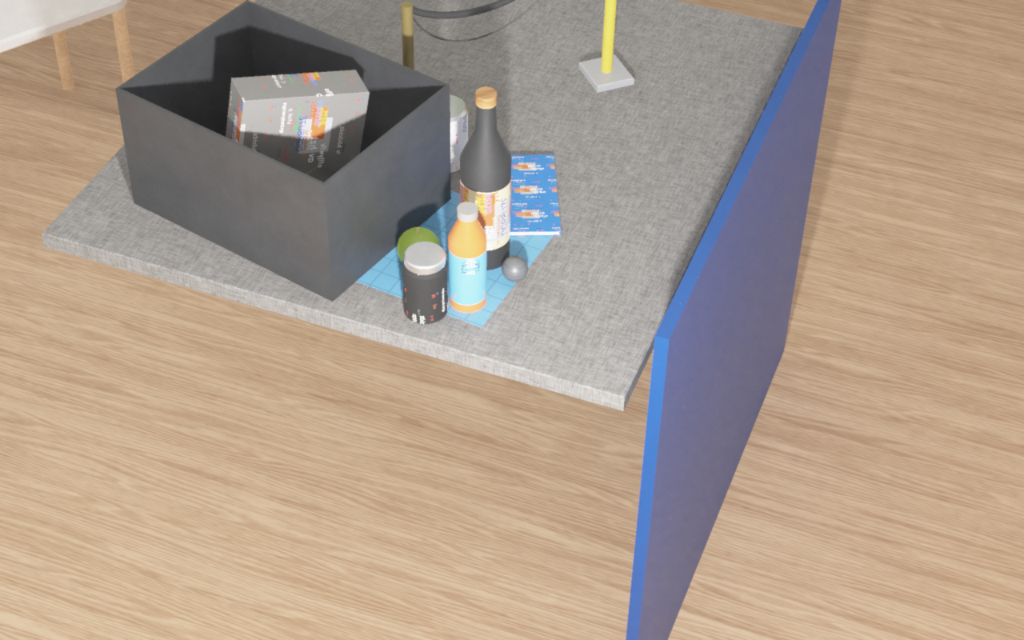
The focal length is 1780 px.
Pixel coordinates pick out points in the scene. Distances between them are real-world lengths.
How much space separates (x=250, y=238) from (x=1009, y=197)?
2.128m

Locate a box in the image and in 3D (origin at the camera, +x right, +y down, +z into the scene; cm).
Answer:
[300,118], at (-31.5, -30.1, 266.0)

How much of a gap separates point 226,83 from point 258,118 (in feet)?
0.924

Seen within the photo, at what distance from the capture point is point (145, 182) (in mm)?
2764

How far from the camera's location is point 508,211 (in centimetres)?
266.1

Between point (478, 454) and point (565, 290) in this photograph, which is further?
point (478, 454)

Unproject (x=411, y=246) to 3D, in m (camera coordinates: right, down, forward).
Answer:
(-0.145, -0.106, 2.575)

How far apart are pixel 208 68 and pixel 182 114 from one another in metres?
0.085

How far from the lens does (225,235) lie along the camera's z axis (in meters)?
2.718

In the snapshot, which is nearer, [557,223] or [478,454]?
[557,223]

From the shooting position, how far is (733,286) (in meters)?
2.822

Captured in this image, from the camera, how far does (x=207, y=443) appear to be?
11.553 feet

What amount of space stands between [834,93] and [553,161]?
5.664 feet

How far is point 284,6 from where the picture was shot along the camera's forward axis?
3.241 m

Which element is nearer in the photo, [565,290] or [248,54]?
[565,290]

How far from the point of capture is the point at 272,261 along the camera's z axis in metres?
2.684

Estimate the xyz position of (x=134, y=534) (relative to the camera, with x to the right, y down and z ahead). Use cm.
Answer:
(-70.9, 40.2, 334.8)

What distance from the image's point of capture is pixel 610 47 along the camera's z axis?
3040 millimetres
